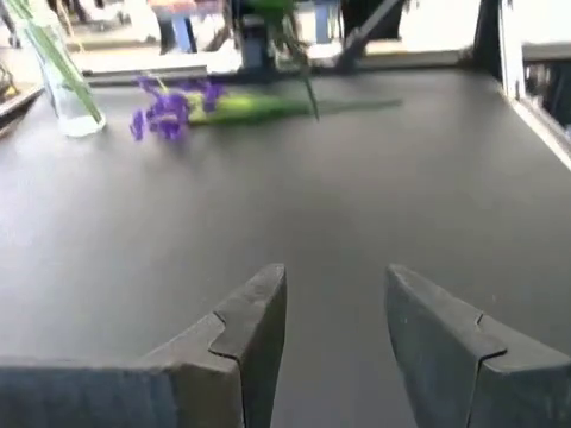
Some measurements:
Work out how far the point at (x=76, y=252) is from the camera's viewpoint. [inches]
Depth: 13.6 in.

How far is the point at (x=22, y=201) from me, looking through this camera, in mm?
Close to 424 mm.

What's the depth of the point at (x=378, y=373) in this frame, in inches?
It's about 8.8 in away.

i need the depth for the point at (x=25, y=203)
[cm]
Somewhere near 42.1 cm.

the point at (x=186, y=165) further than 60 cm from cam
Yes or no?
No

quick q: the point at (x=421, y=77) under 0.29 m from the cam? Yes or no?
No

